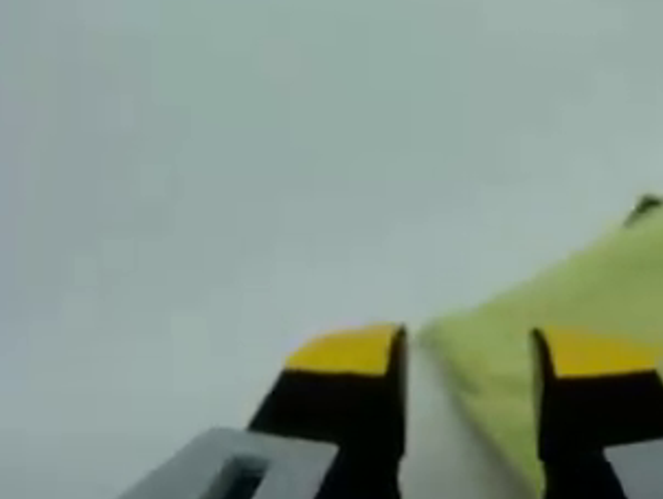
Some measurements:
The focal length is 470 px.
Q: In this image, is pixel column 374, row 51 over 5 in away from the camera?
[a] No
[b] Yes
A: b
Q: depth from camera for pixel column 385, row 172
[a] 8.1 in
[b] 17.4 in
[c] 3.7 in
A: a
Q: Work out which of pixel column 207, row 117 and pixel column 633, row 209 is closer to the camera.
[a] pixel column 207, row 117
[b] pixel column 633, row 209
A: b
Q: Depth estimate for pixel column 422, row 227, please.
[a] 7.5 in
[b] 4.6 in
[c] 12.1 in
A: a
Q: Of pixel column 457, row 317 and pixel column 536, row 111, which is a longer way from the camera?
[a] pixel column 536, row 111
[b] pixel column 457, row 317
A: a
